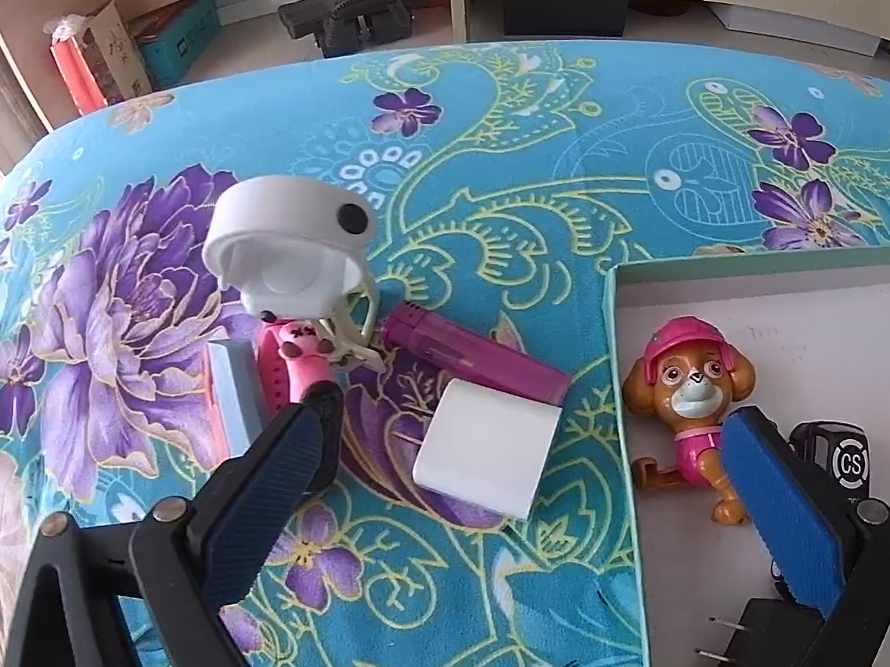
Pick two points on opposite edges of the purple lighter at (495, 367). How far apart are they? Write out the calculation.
Physical size ≈ 8.2 cm
Edges: (386, 318), (564, 399)
Size in pixels = √((564 - 386)² + (399 - 318)²) = 196 px
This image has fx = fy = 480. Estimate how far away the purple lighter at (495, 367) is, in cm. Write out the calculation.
Depth = focal length · physical size / size in pixels = 480 · 8.2 / 196 = 20.1 cm
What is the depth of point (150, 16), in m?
1.041
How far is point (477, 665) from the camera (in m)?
0.125
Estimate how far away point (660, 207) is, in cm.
24.0
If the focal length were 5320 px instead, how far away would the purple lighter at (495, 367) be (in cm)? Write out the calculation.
Depth = focal length · physical size / size in pixels = 5320 · 8.2 / 196 = 222.6 cm
